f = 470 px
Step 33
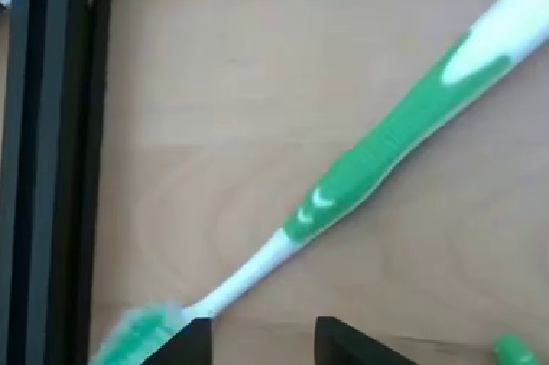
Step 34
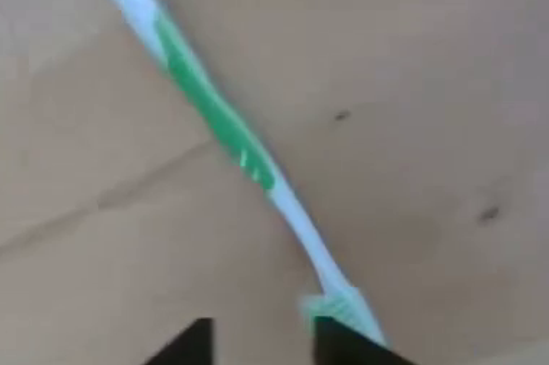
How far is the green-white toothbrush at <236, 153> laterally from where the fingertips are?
left: 0.004 metres
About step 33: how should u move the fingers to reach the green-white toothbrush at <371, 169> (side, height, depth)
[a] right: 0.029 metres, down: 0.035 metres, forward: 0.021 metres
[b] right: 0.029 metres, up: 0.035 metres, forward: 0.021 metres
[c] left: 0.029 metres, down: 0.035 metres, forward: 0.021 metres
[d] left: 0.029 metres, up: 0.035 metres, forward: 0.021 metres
b
